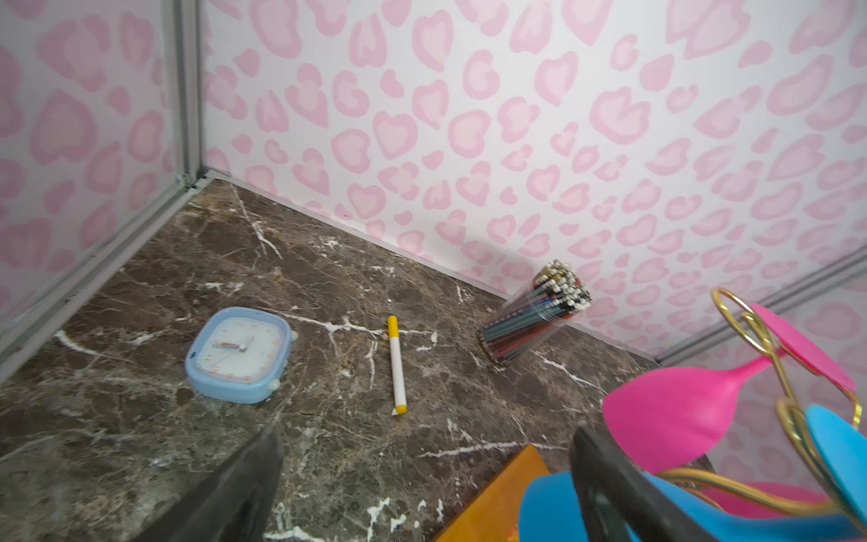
Question: If the wrist camera were remounted upside down, on which side of the blue alarm clock would the gripper show up in its photos, left or right?
A: left
B: right
Answer: A

Question: If I push the blue alarm clock from its left side, will it move away from the centre or toward the centre of the photo?
A: away from the centre
B: toward the centre
Answer: B

